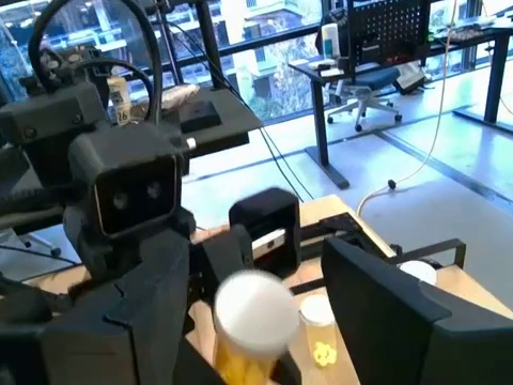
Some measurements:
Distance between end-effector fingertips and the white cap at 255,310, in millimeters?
18 mm
